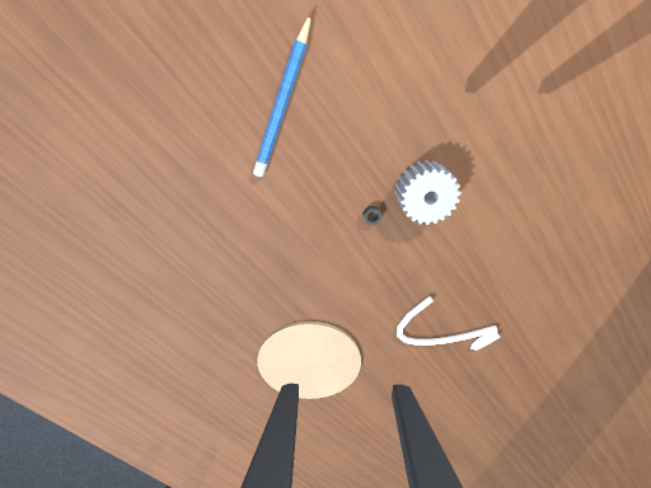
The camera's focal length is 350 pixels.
**Question:** Tell me: the pencil at (282, 98) or the nut at (370, 210), which is nearer the camera?
**Answer:** the pencil

**Question:** Tell me the distance between the camera and the spot at (279, 350). Measure in cm.
**Answer:** 33.9 centimeters

**Question:** What distance is there between the gear at (424, 183) and the pencil at (282, 98), in cm?
**Answer:** 11.0 centimeters

**Question:** What's the spatial distance between the spot at (515, 451) and the nut at (370, 210), in cm?
**Answer:** 37.6 centimeters

